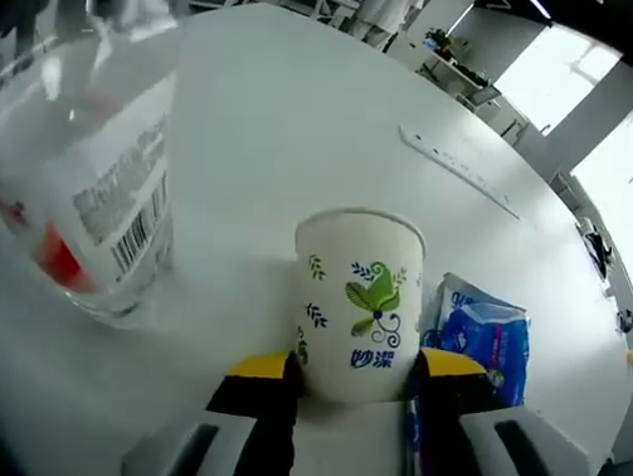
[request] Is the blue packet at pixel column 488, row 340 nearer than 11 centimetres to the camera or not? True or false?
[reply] False.
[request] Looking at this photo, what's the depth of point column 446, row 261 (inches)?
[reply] The camera is 8.9 inches from point column 446, row 261.
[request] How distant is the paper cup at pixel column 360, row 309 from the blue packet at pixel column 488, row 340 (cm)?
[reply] About 12.2 centimetres.
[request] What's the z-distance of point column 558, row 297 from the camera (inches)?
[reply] Estimated at 12.2 inches.
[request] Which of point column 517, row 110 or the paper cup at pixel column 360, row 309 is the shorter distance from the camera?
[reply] The paper cup at pixel column 360, row 309 is the nearer one.
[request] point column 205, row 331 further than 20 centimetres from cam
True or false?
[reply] False.
